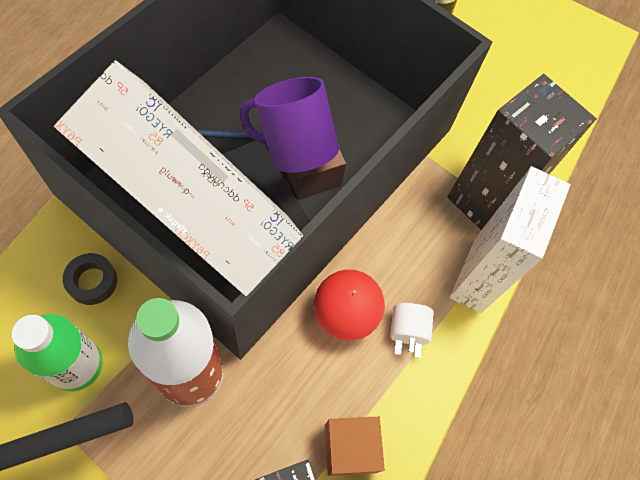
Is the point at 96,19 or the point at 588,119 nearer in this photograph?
the point at 588,119

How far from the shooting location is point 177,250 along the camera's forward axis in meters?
0.715

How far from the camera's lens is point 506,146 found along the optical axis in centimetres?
62.4

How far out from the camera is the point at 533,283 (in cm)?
145.5

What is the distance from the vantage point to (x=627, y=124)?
1.657 m

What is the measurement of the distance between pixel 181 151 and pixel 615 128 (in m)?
1.474

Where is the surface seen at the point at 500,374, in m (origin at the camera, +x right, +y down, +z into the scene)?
(0.397, 0.296, 1.363)

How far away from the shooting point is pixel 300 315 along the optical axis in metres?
0.699

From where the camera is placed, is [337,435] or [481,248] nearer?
[337,435]

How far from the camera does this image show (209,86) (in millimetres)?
807

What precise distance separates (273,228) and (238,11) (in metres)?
0.388

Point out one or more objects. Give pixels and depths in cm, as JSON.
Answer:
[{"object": "mug", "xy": [294, 124], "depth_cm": 62.6}]

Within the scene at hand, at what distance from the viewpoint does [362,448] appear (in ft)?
1.966

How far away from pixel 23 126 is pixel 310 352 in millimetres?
366

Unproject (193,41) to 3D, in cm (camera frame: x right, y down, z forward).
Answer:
(-15.2, -23.9, 74.6)

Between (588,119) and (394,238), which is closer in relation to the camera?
(588,119)

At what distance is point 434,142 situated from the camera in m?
0.774

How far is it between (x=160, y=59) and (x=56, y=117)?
5.64 inches
